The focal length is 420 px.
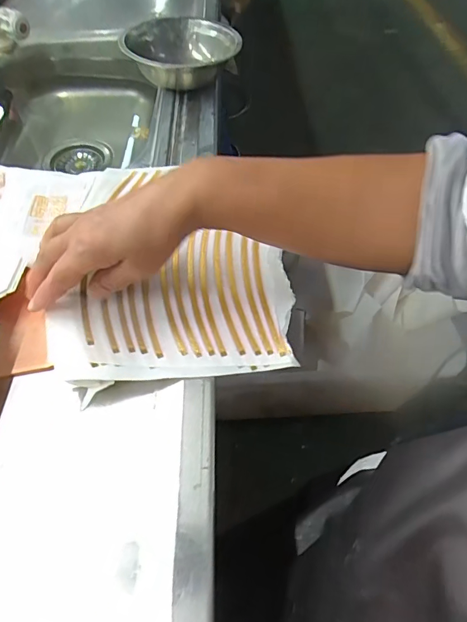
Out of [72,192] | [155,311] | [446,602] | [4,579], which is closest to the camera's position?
[446,602]

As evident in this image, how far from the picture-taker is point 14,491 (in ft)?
0.977

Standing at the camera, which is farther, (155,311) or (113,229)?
(155,311)

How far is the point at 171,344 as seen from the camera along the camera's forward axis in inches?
13.26

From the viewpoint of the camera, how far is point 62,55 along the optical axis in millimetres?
775

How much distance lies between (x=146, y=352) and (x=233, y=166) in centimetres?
15.4

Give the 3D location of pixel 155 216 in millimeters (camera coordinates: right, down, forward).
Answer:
(-51, -62, 279)

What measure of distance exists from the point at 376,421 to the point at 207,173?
90.6cm

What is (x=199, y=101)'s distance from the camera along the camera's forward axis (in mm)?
587

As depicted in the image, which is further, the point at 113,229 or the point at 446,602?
the point at 113,229

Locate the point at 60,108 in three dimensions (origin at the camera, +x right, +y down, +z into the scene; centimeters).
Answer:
(-31.1, -36.4, 76.3)

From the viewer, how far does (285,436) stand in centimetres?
100.0

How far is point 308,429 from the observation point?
1017mm

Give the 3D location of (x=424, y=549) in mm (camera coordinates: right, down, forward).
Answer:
(85, 107, 190)

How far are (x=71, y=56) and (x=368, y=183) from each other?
70.9 cm

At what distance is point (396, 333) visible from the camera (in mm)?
890

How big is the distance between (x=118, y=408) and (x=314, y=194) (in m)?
0.218

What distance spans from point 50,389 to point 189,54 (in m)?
0.562

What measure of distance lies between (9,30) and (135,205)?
2.033ft

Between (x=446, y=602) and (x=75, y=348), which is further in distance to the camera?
(x=75, y=348)

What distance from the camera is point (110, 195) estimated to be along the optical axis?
445 mm

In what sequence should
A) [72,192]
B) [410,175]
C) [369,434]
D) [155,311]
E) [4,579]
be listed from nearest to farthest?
1. [4,579]
2. [410,175]
3. [155,311]
4. [72,192]
5. [369,434]

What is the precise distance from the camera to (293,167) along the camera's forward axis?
0.969 feet
